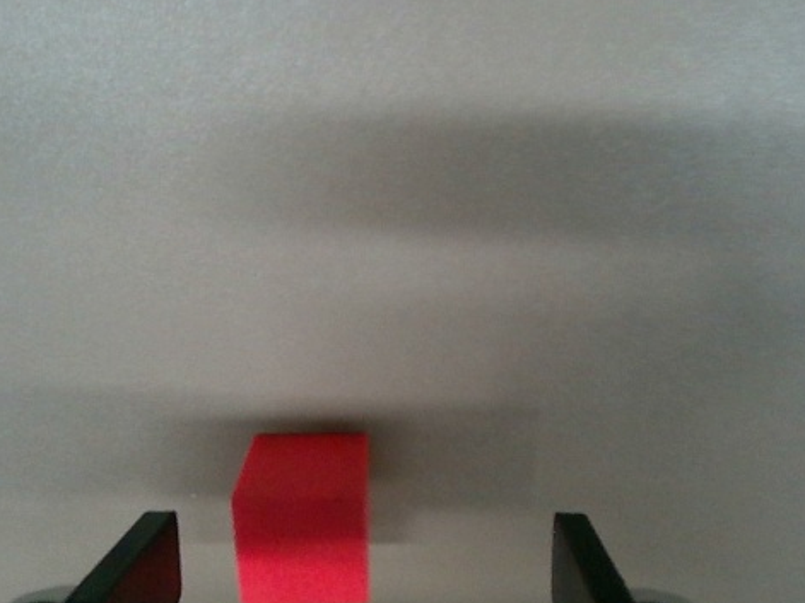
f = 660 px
State the up/down offset of the red cube from the gripper's pointing line in the end effector's frame.
Up by 1.7 cm.

Would you say the red cube is left or right of the gripper?
a: right
b: left
b: left

If I'm looking through this camera, how far away is the red cube?
a: 8.2 cm
b: 4.0 cm
c: 16.7 cm
c: 16.7 cm

